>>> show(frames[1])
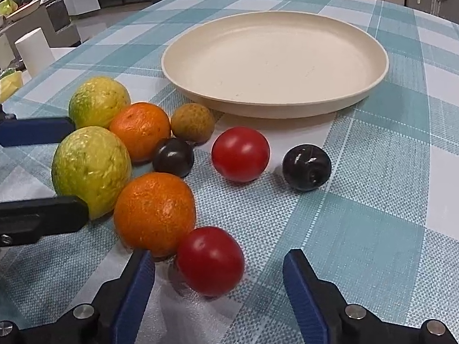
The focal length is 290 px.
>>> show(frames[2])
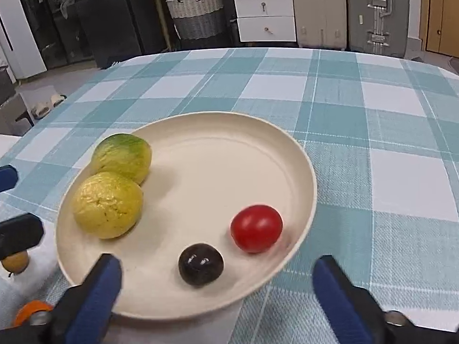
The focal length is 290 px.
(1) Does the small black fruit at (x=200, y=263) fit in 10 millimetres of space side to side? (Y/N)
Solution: N
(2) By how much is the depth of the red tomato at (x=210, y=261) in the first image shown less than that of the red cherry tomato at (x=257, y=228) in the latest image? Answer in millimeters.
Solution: 60
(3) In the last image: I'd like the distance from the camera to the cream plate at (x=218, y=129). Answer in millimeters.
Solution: 280
